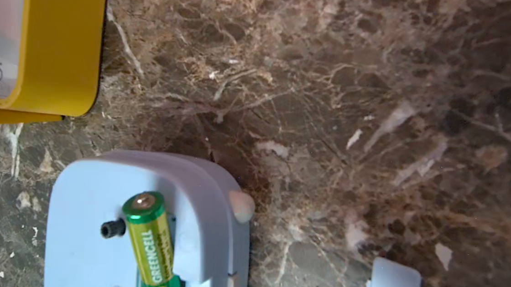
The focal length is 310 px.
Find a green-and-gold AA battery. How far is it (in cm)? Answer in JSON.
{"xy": [145, 212], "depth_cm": 10.3}
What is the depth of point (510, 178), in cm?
10.3
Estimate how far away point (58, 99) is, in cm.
16.8
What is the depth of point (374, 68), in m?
0.122
